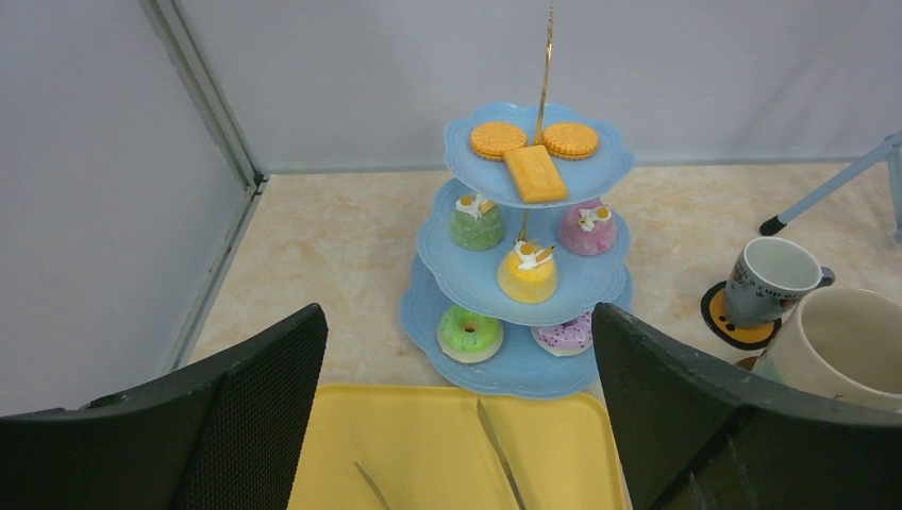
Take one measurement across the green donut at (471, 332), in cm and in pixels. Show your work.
Actual span ~ 6.4 cm
Edges: (440, 326), (499, 347)
Span in pixels = sqrt((499 - 440)**2 + (347 - 326)**2) = 63 px
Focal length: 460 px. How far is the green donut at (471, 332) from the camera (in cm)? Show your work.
Distance from the camera = focal length * actual span / span in pixels = 460 * 6.4 / 63 = 46.7 cm
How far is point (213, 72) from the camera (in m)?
0.625
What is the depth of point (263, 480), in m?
0.100
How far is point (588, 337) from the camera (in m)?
0.466
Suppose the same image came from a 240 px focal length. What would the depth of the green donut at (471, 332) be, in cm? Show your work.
Distance from the camera = focal length * actual span / span in pixels = 240 * 6.4 / 63 = 24.4 cm
